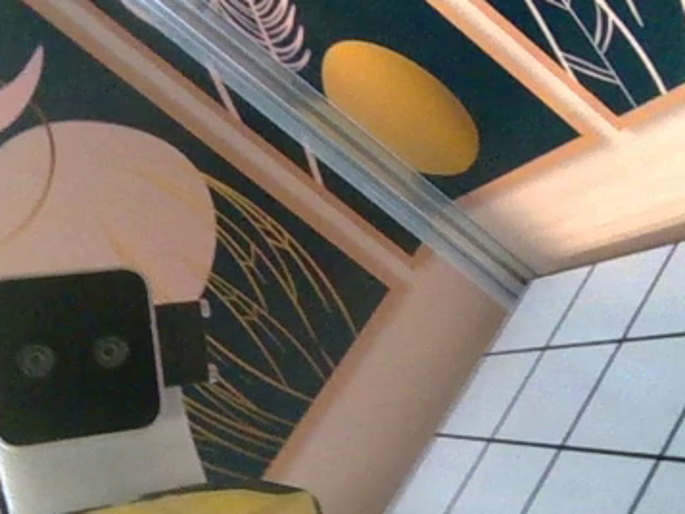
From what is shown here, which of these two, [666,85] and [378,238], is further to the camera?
[378,238]

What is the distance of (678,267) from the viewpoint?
2.049 ft

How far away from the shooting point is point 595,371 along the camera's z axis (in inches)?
24.29

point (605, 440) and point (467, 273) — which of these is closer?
point (605, 440)

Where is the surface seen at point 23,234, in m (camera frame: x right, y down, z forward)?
(-0.316, -0.023, 0.726)

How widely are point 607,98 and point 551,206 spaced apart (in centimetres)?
16.3

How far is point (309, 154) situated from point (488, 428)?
0.348 meters

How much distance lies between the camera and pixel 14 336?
0.571 ft

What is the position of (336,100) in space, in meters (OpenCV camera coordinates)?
(-0.008, -0.162, 0.815)

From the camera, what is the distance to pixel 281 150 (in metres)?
0.831

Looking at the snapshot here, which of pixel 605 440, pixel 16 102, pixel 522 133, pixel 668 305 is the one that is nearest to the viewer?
pixel 605 440

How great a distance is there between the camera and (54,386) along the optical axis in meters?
0.176

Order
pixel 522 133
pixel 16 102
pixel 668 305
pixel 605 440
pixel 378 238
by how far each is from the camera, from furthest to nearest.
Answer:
1. pixel 378 238
2. pixel 16 102
3. pixel 522 133
4. pixel 668 305
5. pixel 605 440

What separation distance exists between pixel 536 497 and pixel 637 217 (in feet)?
0.891

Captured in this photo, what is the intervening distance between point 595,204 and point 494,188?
107 mm

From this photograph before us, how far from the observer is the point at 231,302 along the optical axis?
784 millimetres

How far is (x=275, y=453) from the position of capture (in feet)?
2.517

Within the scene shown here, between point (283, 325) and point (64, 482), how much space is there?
0.627 meters

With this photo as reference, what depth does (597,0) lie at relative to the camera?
1.775ft

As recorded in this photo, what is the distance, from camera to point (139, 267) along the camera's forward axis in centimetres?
75.8

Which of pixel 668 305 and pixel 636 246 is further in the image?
pixel 636 246

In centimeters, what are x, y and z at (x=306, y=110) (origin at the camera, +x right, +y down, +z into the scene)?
(-4.1, -15.4, 82.4)

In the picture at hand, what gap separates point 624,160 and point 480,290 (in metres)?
0.268
